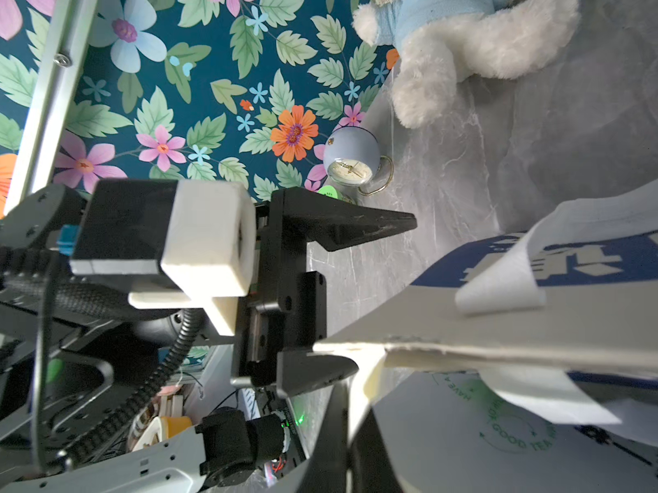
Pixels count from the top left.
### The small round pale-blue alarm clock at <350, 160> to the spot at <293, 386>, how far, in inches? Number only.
12

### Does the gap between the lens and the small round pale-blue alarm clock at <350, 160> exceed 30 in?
no

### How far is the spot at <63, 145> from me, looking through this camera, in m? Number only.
0.41

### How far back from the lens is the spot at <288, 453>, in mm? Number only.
472

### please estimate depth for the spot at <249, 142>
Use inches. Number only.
20

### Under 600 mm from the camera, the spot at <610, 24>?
yes

